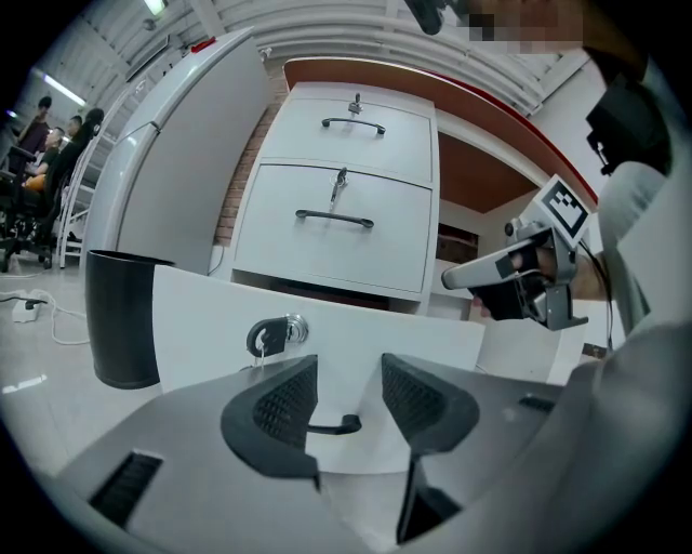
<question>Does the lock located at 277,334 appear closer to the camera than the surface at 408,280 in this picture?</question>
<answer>yes</answer>
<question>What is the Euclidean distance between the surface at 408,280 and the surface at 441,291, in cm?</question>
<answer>54.3cm or so.</answer>
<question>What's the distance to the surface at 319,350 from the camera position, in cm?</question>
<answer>About 10.2cm from the camera.</answer>
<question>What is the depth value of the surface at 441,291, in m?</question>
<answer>Approximately 0.663m.</answer>
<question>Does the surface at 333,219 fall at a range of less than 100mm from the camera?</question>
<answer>no</answer>
